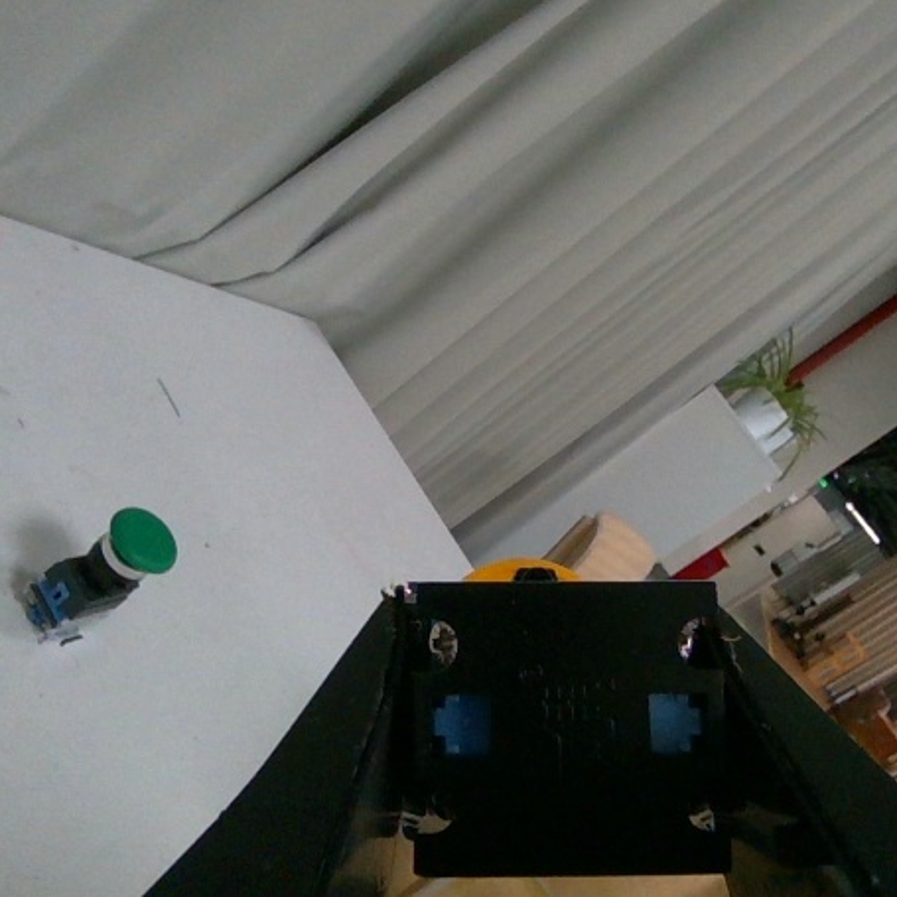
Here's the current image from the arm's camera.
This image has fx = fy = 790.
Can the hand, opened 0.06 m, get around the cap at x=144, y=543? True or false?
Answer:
true
